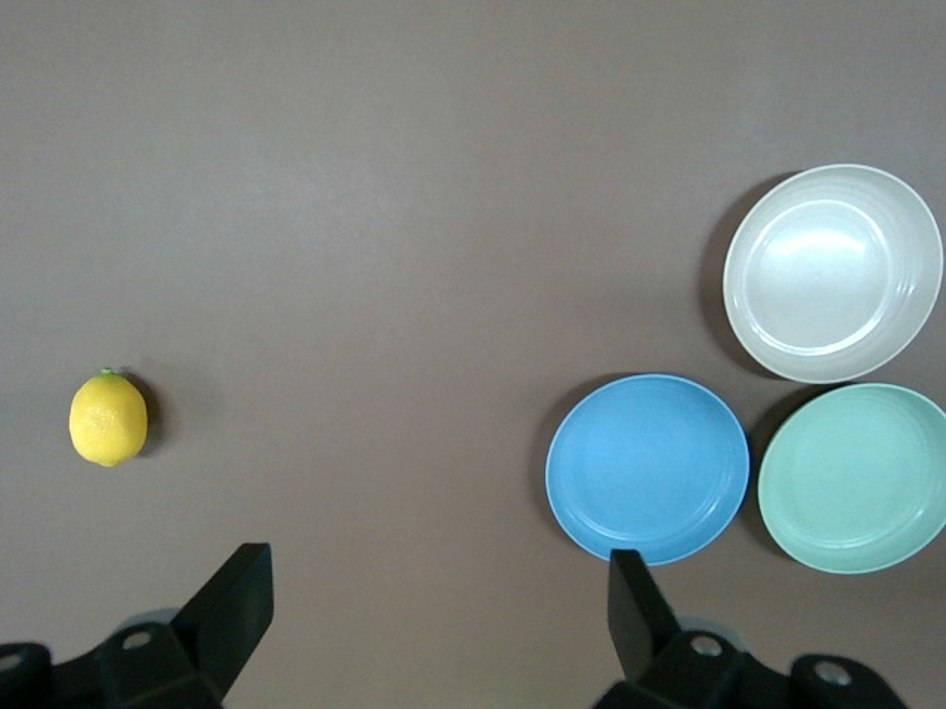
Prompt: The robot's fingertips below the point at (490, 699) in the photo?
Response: No

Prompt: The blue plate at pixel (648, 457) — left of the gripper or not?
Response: No

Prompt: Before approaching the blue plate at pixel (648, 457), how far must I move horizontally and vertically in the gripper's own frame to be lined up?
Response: 17.9 cm right, 6.9 cm down

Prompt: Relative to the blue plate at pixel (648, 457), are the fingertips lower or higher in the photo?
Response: Lower

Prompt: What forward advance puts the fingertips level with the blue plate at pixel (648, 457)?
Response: ~40.0 cm

